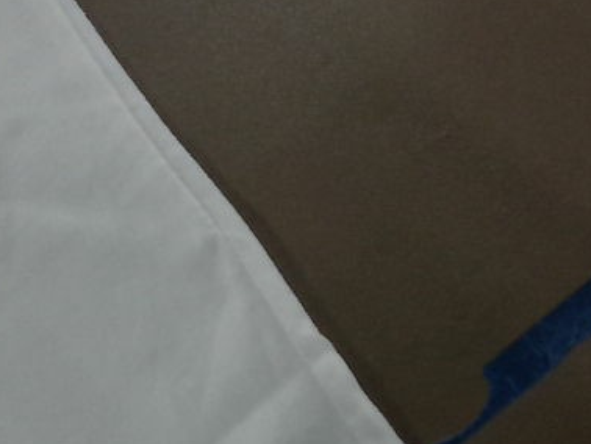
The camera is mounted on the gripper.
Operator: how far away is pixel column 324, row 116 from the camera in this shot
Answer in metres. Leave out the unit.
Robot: 0.194
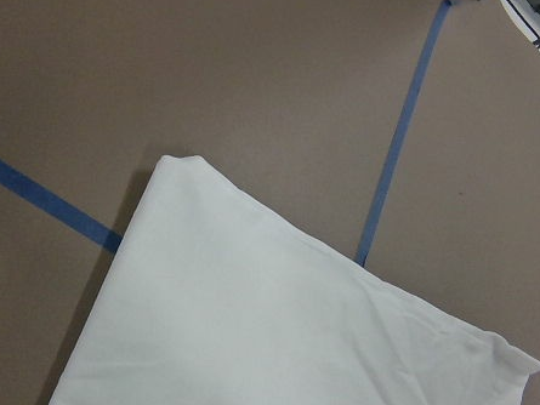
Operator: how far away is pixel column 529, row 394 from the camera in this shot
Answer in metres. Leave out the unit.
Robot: 0.451
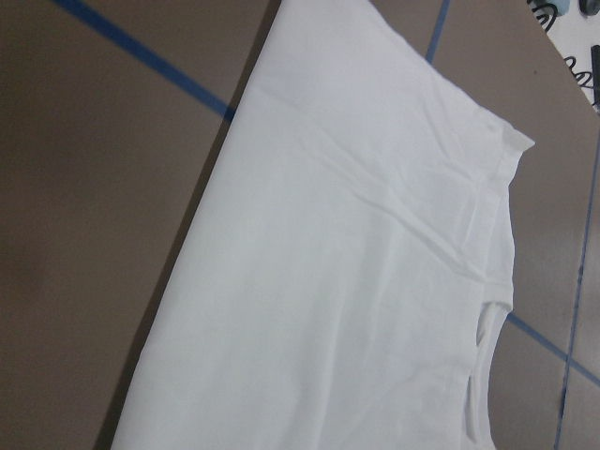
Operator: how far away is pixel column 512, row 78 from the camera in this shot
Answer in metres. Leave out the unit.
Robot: 0.518
